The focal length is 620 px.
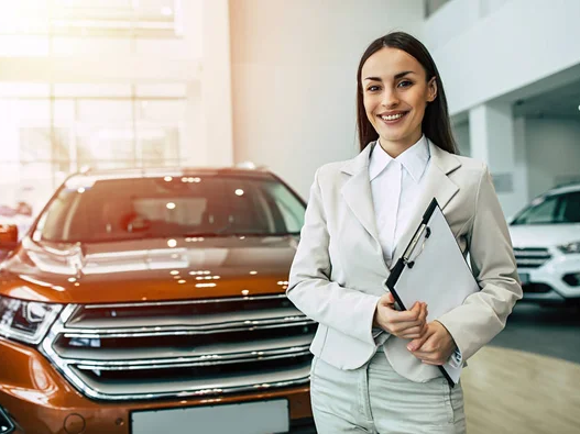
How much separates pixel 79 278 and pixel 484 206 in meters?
1.23

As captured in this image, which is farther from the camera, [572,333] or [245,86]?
[245,86]

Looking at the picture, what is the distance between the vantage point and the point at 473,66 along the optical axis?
7052mm

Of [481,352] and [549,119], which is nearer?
[481,352]

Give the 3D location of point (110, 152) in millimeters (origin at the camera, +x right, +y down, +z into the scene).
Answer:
(-3212, -1163, 11033)

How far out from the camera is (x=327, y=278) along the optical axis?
116 cm

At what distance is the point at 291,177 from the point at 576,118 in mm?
3553

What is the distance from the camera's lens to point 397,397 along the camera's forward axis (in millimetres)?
1027

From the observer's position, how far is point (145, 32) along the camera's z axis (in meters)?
9.96

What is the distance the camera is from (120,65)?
26.3ft

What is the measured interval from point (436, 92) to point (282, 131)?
7191mm

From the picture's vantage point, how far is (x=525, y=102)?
6787 millimetres

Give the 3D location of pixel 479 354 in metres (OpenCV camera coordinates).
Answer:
(1.36, 0.99, 4.49)

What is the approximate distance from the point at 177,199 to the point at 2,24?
316 inches

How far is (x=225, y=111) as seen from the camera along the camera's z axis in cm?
801

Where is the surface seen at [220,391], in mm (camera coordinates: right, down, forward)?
(-193, 487, 1720)

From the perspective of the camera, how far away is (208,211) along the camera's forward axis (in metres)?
2.83

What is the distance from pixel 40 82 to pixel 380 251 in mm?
7821

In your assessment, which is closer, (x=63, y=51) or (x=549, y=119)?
(x=549, y=119)

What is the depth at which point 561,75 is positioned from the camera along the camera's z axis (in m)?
5.71

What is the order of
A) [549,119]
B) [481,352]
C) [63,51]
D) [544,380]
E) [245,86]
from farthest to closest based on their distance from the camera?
1. [63,51]
2. [245,86]
3. [549,119]
4. [481,352]
5. [544,380]

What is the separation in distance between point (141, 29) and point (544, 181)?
22.0ft

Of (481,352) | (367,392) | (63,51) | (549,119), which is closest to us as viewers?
(367,392)
